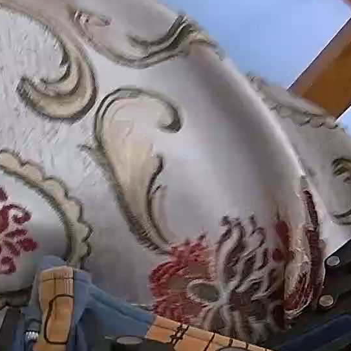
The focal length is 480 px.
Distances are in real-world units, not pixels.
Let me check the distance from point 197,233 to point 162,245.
The 3D distance between point 197,233 and point 162,245 comes to 1.8 cm.
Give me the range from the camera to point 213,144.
From where the picture was taken, point 213,144 is about 22.1 cm away.
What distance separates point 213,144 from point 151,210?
The actual distance between point 213,144 and point 151,210 is close to 4.4 cm.
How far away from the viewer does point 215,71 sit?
The estimated depth of point 215,71 from the camera is 22.9 cm.
